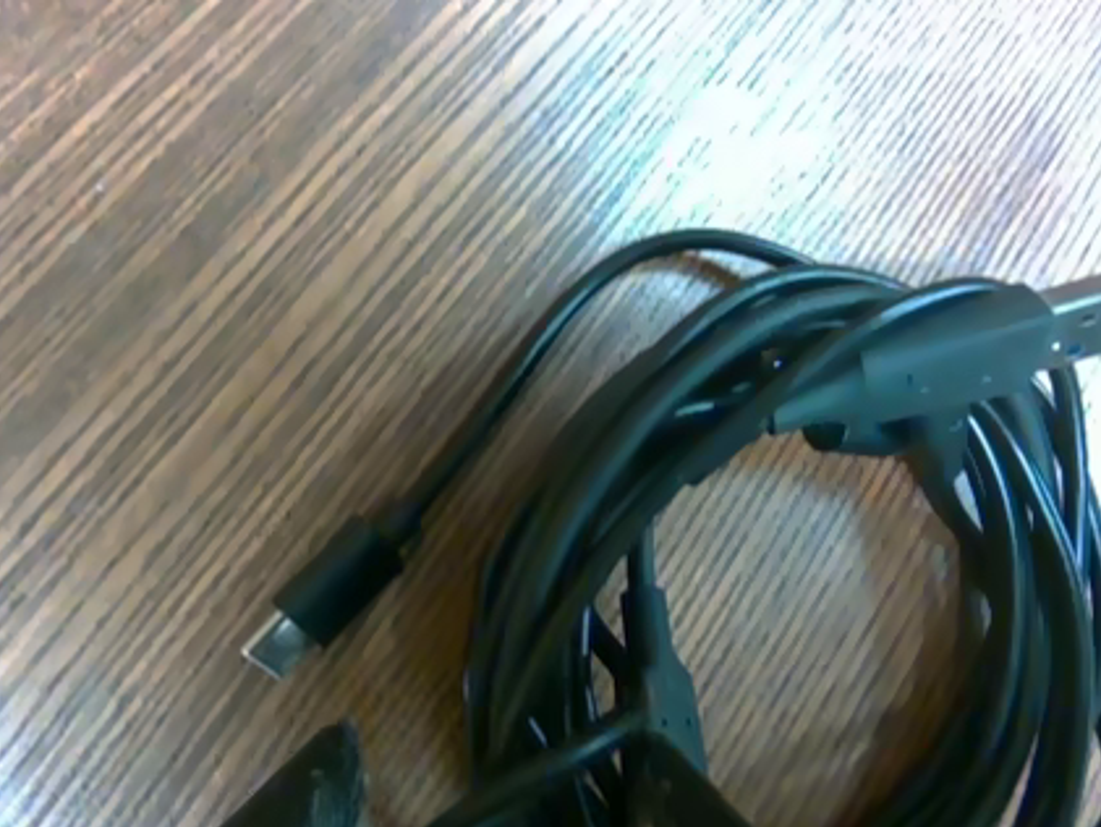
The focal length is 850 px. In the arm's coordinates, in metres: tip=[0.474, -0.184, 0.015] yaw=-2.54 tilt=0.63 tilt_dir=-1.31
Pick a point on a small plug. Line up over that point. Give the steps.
Small plug: pixel (302, 629)
Going straight down, the gripper lands at: (475, 753)
Error right in the picture ≈ -0.021 m
Error up in the picture ≈ 0.015 m
Picture right, in the arm's axes = (cos(yaw), sin(yaw)) = (cos(-2.54), sin(-2.54)) = (-0.824, -0.566)
Picture up, in the arm's axes = (-sin(yaw), cos(yaw)) = (0.566, -0.824)
Move = error right · picture right + error up · picture up = -0.021 · (-0.824, -0.566) + 0.015 · (0.566, -0.824) = (0.026, 0.000) m
New position = tip + move = (0.474, -0.184) + (0.026, 0.000) = (0.500, -0.184) m
Distance to move = √(0.026² + 0.000²) = 0.026 m
Lined up to begin with (within 0.02 m)? 0.026 ≥ 0.02, so no
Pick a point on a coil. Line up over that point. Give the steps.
Coil: pixel (817, 577)
Going straight down, the gripper lands at: (475, 753)
Error right in the picture ≈ 0.060 m
Error up in the picture ≈ 0.023 m
Picture right, in the arm's axes = (cos(yaw), sin(yaw)) = (cos(-2.54), sin(-2.54)) = (-0.824, -0.566)
Picture up, in the arm's axes = (-sin(yaw), cos(yaw)) = (0.566, -0.824)
Move = error right · picture right + error up · picture up = 0.060 · (-0.824, -0.566) + 0.023 · (0.566, -0.824) = (-0.036, -0.053) m
New position = tip + move = (0.474, -0.184) + (-0.036, -0.053) = (0.438, -0.237) m
Distance to move = √((-0.036)² + (-0.053)²) = 0.064 m
Lined up to begin with (within 0.02 m)? 0.064 ≥ 0.02, so no
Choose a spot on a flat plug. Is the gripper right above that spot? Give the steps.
Flat plug: pixel (1063, 312)
Going straight down, the gripper lands at: (475, 753)
Error right in the picture ≈ 0.076 m
Error up in the picture ≈ 0.058 m
Picture right, in the arm's axes = (cos(yaw), sin(yaw)) = (cos(-2.54), sin(-2.54)) = (-0.824, -0.566)
Picture up, in the arm's axes = (-sin(yaw), cos(yaw)) = (0.566, -0.824)
Move = error right · picture right + error up · picture up = 0.076 · (-0.824, -0.566) + 0.058 · (0.566, -0.824) = (-0.030, -0.091) m
New position = tip + move = (0.474, -0.184) + (-0.030, -0.091) = (0.444, -0.275) m
Distance to move = √((-0.030)² + (-0.091)²) = 0.096 m
Lined up (within 0.02 m)? 0.096 ≥ 0.02, so no
